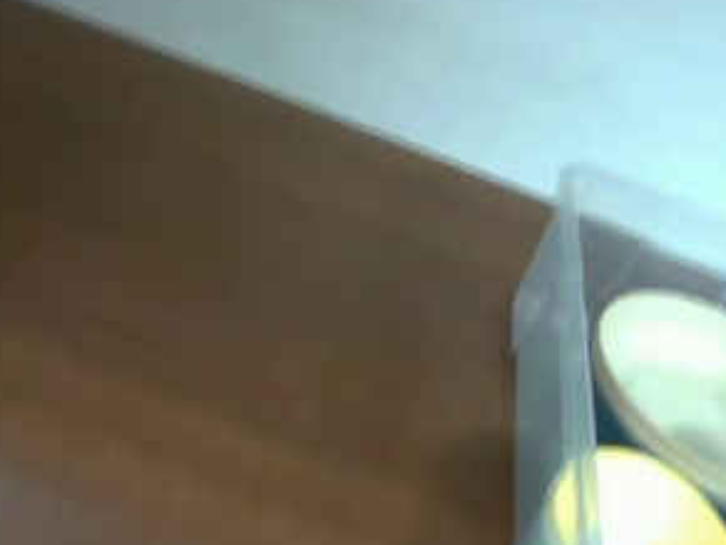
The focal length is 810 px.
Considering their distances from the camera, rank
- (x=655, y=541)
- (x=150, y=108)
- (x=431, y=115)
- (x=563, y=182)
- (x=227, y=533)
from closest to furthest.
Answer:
1. (x=227, y=533)
2. (x=655, y=541)
3. (x=563, y=182)
4. (x=150, y=108)
5. (x=431, y=115)

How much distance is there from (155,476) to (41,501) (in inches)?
2.56

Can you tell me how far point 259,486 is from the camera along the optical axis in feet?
1.65

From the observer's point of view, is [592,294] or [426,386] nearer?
[426,386]

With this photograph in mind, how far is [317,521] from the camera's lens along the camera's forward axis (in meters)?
0.50

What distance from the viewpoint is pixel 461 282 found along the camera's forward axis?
72.0 cm

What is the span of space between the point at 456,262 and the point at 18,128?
0.40 metres

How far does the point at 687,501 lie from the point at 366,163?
43.9cm

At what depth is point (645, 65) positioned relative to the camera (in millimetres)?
754

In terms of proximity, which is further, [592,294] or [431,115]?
[431,115]

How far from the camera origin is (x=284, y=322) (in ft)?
2.01

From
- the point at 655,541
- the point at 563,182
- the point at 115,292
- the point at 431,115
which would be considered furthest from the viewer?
the point at 431,115

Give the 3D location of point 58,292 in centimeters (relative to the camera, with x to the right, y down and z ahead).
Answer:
(-21.3, 1.4, 56.4)

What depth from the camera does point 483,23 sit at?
2.500 feet

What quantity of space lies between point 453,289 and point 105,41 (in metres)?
0.44

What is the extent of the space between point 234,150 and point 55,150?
16.0 centimetres

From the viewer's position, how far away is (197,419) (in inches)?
20.65

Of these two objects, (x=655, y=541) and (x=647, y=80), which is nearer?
(x=655, y=541)

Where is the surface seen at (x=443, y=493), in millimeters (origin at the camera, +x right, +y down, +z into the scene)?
(54, 148, 544)

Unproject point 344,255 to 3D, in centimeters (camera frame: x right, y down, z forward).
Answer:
(-1.6, -1.5, 69.4)

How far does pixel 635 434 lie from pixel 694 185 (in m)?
0.37

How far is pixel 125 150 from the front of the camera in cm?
70.2

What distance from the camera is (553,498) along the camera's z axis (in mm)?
419
